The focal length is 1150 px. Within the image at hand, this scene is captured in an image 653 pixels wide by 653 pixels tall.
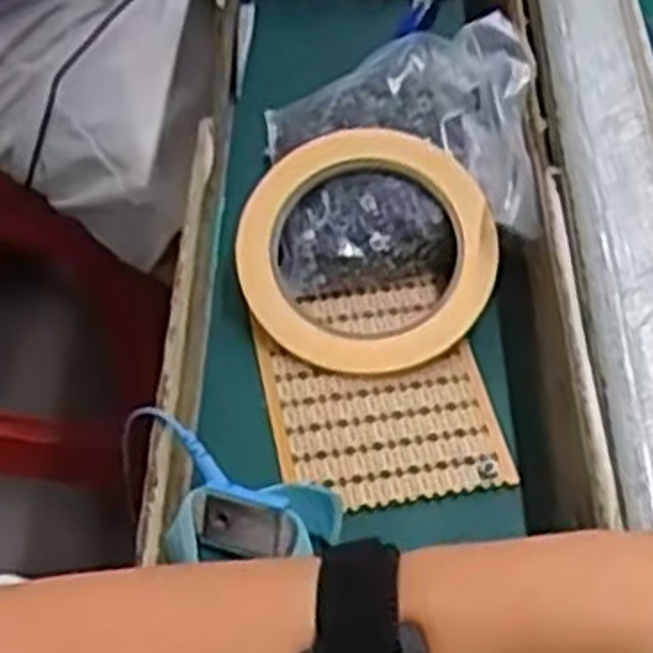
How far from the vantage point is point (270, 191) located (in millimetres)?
492

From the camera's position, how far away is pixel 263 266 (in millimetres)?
480

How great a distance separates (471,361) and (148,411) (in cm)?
13.5

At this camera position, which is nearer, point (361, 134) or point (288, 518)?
point (288, 518)

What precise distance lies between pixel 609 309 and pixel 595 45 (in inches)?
6.76

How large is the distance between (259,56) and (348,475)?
29.1cm

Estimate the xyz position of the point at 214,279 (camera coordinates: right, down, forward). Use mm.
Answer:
(-49, -21, 519)

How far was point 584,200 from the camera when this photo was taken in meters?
0.449

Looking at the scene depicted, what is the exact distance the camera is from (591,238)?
0.432 metres

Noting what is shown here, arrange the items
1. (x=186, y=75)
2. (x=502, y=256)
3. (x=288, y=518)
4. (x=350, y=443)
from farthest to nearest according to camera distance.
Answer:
(x=186, y=75) > (x=502, y=256) > (x=350, y=443) > (x=288, y=518)

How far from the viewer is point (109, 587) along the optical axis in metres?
0.319

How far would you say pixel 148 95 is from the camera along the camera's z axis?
34.18 inches

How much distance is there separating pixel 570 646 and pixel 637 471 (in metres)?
0.096

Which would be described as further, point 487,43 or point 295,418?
point 487,43

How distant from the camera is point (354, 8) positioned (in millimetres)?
680

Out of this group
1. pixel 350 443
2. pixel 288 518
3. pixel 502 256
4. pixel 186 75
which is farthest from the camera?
pixel 186 75

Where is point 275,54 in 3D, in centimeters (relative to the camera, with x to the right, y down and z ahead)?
(-2.8, -15.2, 65.6)

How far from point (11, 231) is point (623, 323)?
773 mm

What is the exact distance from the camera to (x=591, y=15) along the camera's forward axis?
541mm

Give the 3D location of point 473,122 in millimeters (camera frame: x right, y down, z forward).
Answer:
(66, -91, 514)

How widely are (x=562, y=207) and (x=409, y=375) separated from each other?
0.297ft

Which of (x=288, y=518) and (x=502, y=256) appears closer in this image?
(x=288, y=518)

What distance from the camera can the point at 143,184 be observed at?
0.792 m
